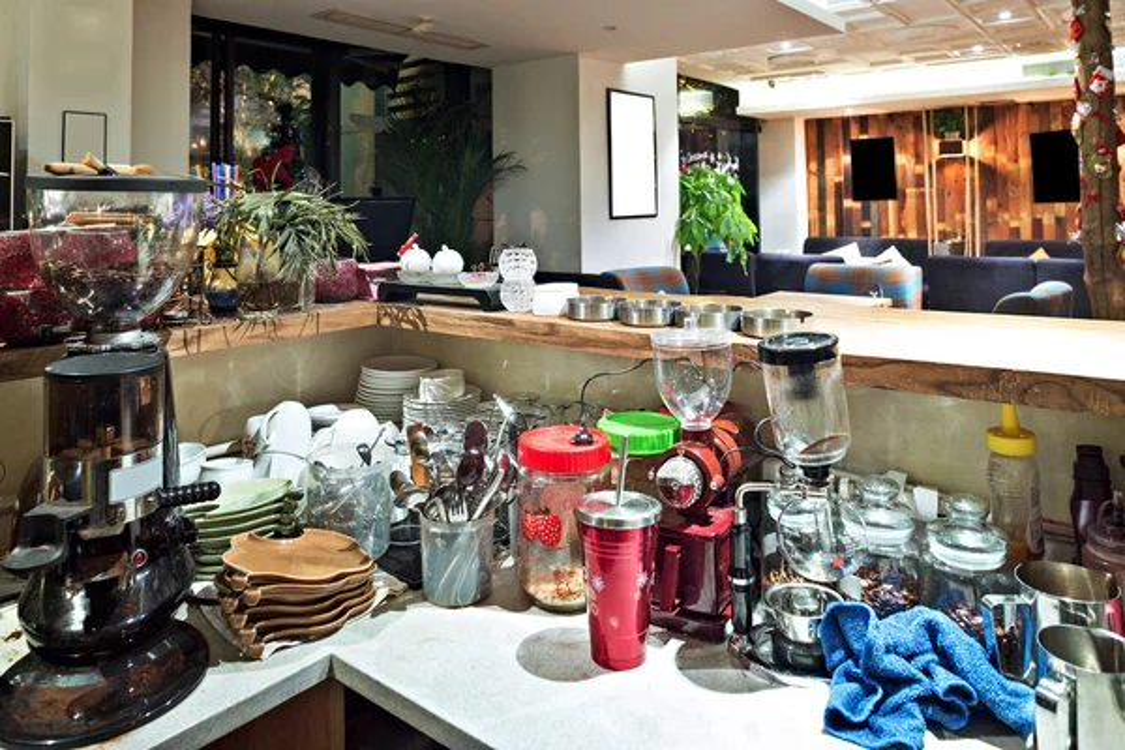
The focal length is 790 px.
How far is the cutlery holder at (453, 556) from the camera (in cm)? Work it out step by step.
Edges: (457, 522), (457, 608)
Real size ≈ 12.6 cm
Size in the image = 608 - 522 = 86 px
Distance = focal length × real size / size in the image = 790 × 12.6 / 86 = 115.7 cm
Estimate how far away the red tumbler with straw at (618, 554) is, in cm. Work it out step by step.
Edges: (627, 439), (601, 667)
Real size ≈ 28.7 cm
Size in the image = √((627 - 601)² + (667 - 439)²) = 229 px
Distance = focal length × real size / size in the image = 790 × 28.7 / 229 = 99.0 cm
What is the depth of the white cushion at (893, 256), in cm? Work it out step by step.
Edges: (875, 259), (909, 262)
Real size ≈ 32.2 cm
Size in the image = √((909 - 875)² + (262 - 259)²) = 34 px
Distance = focal length × real size / size in the image = 790 × 32.2 / 34 = 748.2 cm
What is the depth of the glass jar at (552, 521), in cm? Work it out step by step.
Edges: (565, 424), (557, 612)
Real size ≈ 27.7 cm
Size in the image = √((565 - 557)² + (612 - 424)²) = 188 px
Distance = focal length × real size / size in the image = 790 × 27.7 / 188 = 116.4 cm
